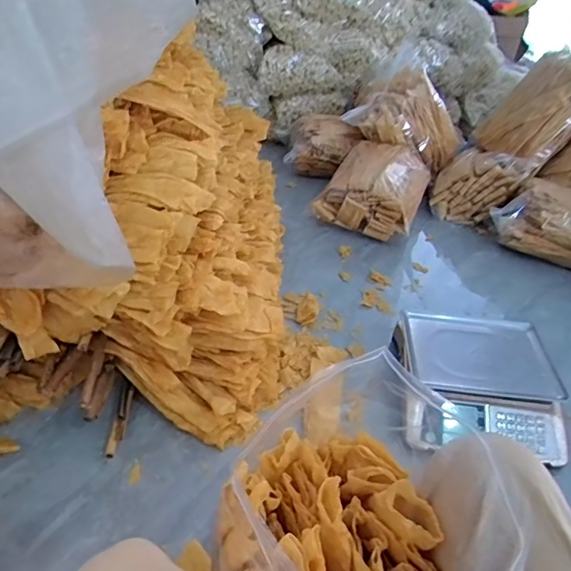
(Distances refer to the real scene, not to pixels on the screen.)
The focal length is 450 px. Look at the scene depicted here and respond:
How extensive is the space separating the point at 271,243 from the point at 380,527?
75.3 centimetres

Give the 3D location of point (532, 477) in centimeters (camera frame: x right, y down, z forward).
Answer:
(23.7, 18.4, 43.6)

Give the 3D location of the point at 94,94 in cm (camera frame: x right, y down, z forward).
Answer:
(-24.1, -24.1, 57.3)

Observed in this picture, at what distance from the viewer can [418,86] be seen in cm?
167.2

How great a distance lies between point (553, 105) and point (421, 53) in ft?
2.302

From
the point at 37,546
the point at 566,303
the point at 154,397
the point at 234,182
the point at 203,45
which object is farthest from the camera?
the point at 203,45

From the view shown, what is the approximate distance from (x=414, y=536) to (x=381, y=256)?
3.348 ft

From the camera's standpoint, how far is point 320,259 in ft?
4.706

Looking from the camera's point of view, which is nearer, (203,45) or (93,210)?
(93,210)

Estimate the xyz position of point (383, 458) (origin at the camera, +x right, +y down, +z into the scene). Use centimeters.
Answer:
(11.5, 20.3, 53.3)

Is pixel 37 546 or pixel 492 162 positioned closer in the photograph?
pixel 37 546

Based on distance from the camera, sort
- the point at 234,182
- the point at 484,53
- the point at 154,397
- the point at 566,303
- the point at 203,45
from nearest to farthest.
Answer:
the point at 154,397
the point at 234,182
the point at 566,303
the point at 203,45
the point at 484,53

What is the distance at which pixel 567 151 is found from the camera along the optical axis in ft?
4.823

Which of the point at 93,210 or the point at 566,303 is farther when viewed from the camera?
the point at 566,303

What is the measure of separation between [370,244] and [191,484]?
35.65 inches

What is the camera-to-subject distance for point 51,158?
0.550 metres

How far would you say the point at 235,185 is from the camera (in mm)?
1073

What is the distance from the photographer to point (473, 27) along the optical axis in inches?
82.45

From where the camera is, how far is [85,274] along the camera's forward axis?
639 millimetres

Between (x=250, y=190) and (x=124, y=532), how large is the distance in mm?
787

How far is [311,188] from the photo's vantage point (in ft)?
5.710

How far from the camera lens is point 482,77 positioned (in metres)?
2.240

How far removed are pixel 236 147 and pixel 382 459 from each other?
911mm
